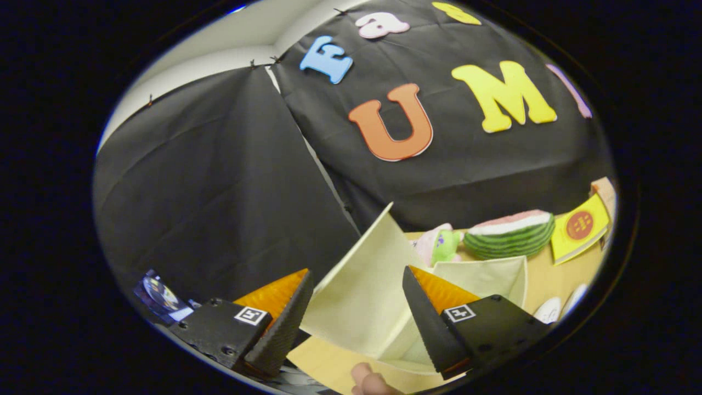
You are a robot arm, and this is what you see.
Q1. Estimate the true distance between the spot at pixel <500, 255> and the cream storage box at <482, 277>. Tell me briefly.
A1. roughly 4.6 inches

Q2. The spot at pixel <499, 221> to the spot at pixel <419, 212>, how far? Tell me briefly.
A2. ~16.0 inches

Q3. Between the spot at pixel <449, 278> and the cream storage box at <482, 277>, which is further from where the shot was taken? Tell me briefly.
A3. The spot at pixel <449, 278> is the more distant one.

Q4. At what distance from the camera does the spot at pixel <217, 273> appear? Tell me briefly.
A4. Roughly 19.4 inches.

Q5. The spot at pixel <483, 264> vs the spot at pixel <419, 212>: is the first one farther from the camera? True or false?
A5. false

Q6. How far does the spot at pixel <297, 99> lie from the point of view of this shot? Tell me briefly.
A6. It's about 29.6 inches away.

